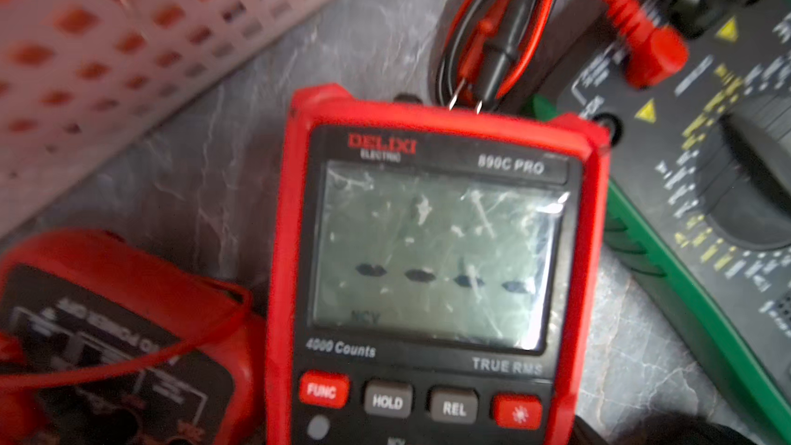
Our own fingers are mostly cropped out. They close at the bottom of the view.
1. Up or down in the image to point at the red multimeter at pixel (426,269)?
up
2. Can you tell how far the red multimeter at pixel (426,269) is from the camera, in cm?
7.2
